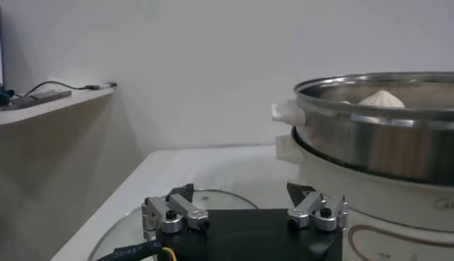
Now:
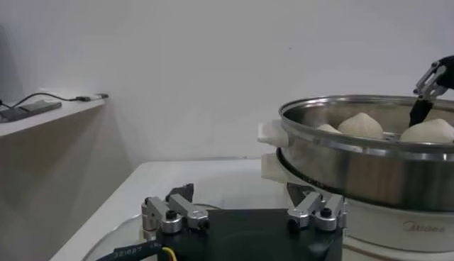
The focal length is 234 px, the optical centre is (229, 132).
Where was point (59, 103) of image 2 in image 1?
[69, 92]
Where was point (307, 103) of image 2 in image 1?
[323, 83]
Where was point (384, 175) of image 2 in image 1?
[413, 148]
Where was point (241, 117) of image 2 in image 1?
[251, 102]
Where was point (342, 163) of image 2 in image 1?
[365, 138]
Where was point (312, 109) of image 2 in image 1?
[328, 89]
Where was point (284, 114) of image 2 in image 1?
[300, 91]
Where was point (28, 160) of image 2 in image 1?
[42, 151]
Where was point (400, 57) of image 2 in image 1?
[421, 34]
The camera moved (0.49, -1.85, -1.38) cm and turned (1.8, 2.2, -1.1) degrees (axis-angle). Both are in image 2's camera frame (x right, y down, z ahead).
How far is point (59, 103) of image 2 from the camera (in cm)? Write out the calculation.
In image 1: (69, 92)
Lens distortion: small
Corrected for the turn = (69, 92) rotated by (-1.8, -2.2, 1.1) degrees = (57, 95)
Disparity in y = 95 - 103 = -8 px, too small to triangulate
Depth ≈ 56.7 cm
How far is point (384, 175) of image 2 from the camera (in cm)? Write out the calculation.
In image 1: (413, 148)
Lens distortion: small
Corrected for the turn = (413, 148) rotated by (-1.8, -2.2, 1.1) degrees = (399, 158)
Disparity in y = 158 - 175 = -17 px
Pixels from centre = 158 - 132 = 26 px
Depth = (focal length * move down - pixels from centre * move ahead) / disparity = (234 * (-1.85) - 26 * (-1.38)) / (-17) = (-432.9 - (-35.88)) / (-17) = -397.02 / (-17) = 23.4 cm
